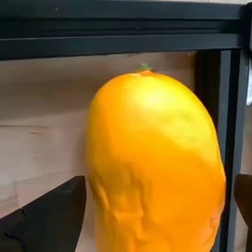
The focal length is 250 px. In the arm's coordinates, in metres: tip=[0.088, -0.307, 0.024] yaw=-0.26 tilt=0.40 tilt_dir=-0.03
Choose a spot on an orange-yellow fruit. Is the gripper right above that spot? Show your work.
Orange-yellow fruit: pixel (152, 173)
Where the gripper would land: (163, 183)
Gap right in the image: about -0.009 m
Gap up in the image: about 0.010 m
Image right, in the arm's axes = (cos(yaw), sin(yaw)) = (cos(-0.26), sin(-0.26)) = (0.966, -0.257)
Image up, in the arm's axes = (-sin(yaw), cos(yaw)) = (0.257, 0.966)
Move = gap right * image right + gap up * image up = -0.009 * (0.966, -0.257) + 0.010 * (0.257, 0.966) = (-0.006, 0.012) m
Goal = tip + move = (0.088, -0.307) + (-0.006, 0.012) = (0.082, -0.295) m
Length of the move = sqrt((-0.006)^2 + 0.012^2) = 0.013 m
Lined up (within 0.02 m)? 0.013 < 0.02, so yes
